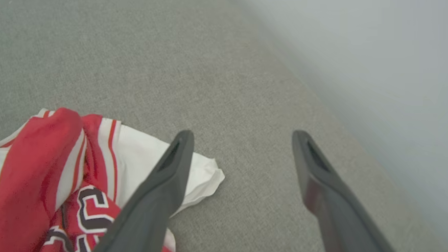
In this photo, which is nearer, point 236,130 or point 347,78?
point 236,130

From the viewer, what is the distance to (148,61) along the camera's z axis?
308 mm

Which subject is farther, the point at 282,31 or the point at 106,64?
the point at 282,31

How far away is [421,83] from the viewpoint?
32.3 cm

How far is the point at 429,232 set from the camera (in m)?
0.257

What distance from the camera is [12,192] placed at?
161mm

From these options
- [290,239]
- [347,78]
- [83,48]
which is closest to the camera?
[290,239]

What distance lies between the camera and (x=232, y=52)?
344 millimetres

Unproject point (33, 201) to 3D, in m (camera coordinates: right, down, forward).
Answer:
(-0.127, 0.051, 0.170)

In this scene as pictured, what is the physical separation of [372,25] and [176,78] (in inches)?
11.50

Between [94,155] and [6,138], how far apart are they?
0.269 feet

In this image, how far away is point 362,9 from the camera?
347mm

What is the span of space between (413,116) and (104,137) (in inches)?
16.23

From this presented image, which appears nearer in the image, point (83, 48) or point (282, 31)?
point (83, 48)

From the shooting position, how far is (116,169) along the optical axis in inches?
8.95

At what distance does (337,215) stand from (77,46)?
0.336 meters

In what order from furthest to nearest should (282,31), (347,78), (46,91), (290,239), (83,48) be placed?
1. (282,31)
2. (347,78)
3. (83,48)
4. (46,91)
5. (290,239)

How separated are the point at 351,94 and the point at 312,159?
400mm

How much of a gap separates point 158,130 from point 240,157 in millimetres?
89

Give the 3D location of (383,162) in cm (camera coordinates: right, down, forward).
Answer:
(29.0, 6.7, 43.0)

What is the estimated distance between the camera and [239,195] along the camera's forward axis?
241mm

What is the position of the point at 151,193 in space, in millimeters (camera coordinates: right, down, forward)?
(-22, 21, 77)

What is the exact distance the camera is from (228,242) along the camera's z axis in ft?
0.719
